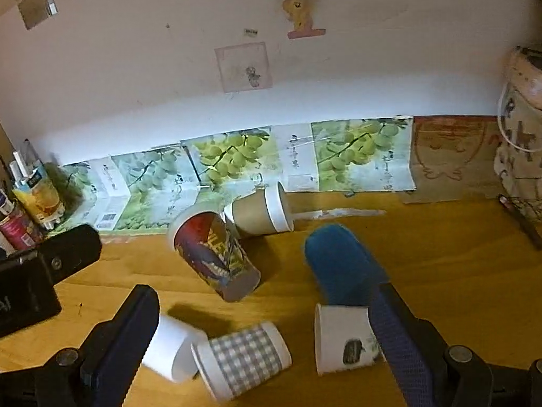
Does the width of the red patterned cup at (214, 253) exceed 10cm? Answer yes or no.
no
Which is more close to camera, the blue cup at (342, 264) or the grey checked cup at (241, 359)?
Going with the grey checked cup.
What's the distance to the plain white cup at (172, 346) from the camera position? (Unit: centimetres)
Its depth is about 29.7cm.
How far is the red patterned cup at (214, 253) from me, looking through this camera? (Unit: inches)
14.6in or so.
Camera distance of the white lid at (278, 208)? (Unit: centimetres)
Depth: 41.4cm.
